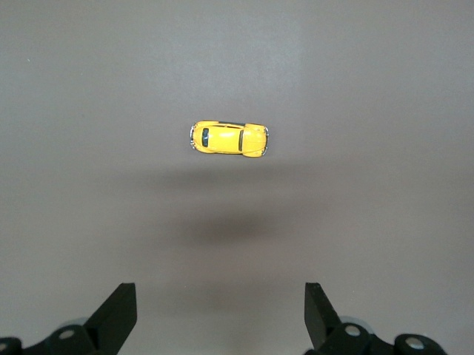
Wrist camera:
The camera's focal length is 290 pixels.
The horizontal offset in the image from the tool tip to the yellow beetle car at (221, 137) is 1.5 cm left.
To line up on the yellow beetle car at (221, 137), the camera view shows the gripper should go up.
The along-axis distance from the fingertips to the yellow beetle car at (221, 137) works out to 23.5 cm.
